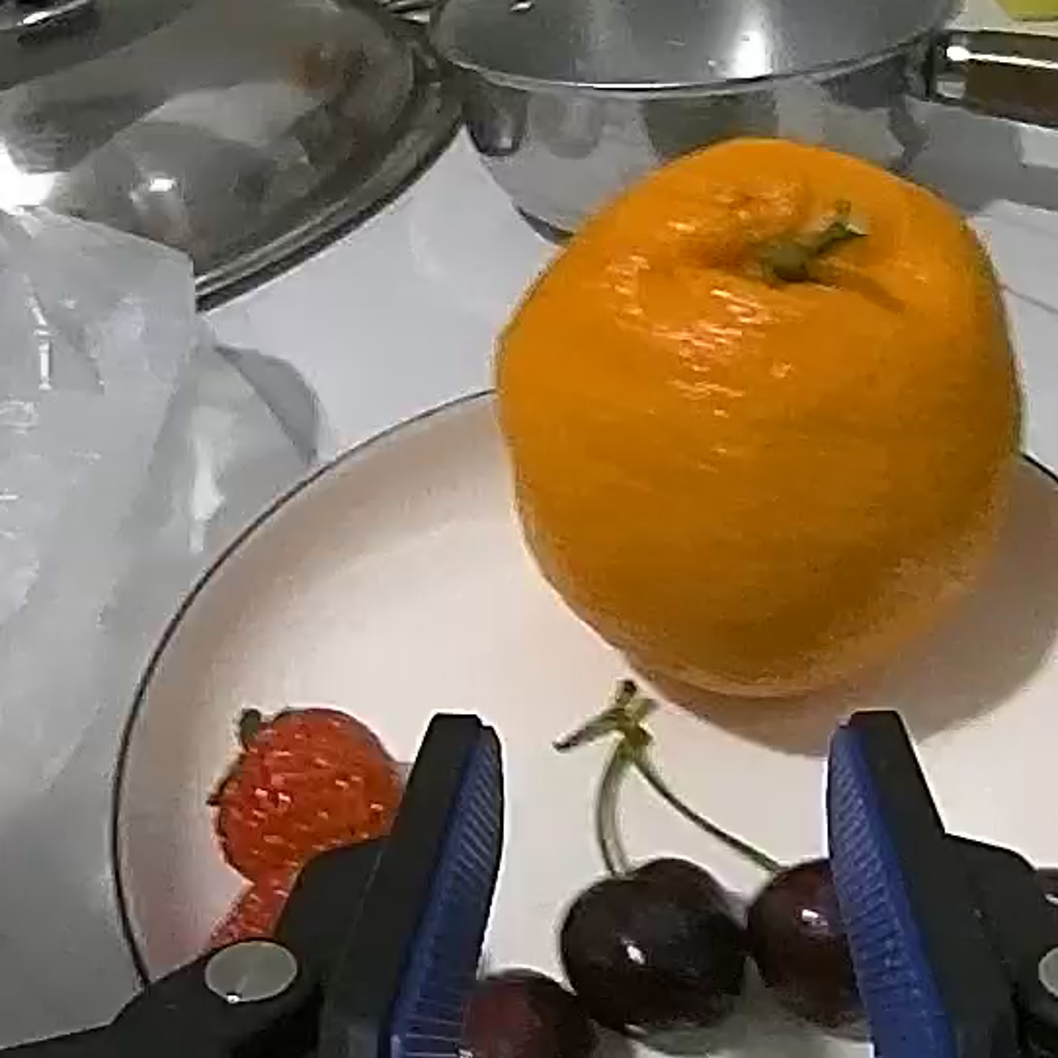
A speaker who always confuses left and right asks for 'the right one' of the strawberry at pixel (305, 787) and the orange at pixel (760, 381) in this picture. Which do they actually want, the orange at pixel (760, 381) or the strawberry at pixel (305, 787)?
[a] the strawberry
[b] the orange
a
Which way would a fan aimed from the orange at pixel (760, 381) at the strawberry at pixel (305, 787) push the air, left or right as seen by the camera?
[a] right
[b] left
b
